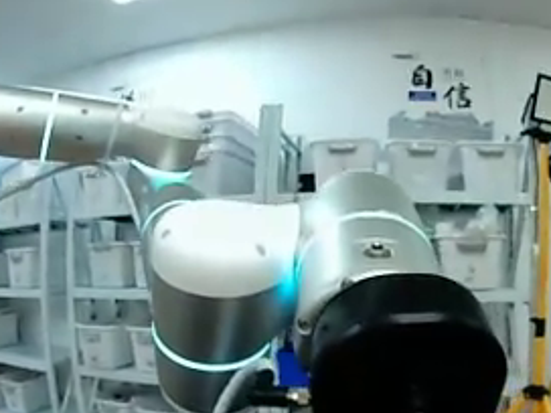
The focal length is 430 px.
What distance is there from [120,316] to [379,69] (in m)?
2.179

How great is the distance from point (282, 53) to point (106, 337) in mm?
1922

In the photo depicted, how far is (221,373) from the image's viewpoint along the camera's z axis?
0.974ft

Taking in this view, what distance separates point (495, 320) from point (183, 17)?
2663 millimetres

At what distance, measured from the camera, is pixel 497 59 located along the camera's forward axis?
7.407ft

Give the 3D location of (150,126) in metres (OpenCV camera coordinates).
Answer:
(-0.187, -0.121, 0.609)

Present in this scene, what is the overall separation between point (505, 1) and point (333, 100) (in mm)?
1198

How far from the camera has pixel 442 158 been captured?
5.757ft

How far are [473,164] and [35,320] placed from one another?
312.7 centimetres

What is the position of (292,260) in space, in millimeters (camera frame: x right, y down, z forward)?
(12, 37, 295)

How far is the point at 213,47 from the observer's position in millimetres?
2775

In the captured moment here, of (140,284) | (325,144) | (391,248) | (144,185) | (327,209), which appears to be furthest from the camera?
(140,284)

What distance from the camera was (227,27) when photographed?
274.6 centimetres

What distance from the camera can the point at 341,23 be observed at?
100.68 inches

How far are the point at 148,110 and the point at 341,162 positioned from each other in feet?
4.266

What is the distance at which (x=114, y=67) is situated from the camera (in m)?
3.002

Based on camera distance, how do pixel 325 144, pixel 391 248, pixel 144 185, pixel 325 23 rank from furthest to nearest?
pixel 325 23
pixel 325 144
pixel 144 185
pixel 391 248

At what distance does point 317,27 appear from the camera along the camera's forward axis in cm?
259.6

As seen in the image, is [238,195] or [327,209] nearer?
[327,209]

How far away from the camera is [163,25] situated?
2684 mm

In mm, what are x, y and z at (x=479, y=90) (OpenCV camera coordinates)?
(1134, -731, 2255)

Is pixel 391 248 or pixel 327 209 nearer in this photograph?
pixel 391 248

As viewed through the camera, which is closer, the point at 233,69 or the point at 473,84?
the point at 473,84
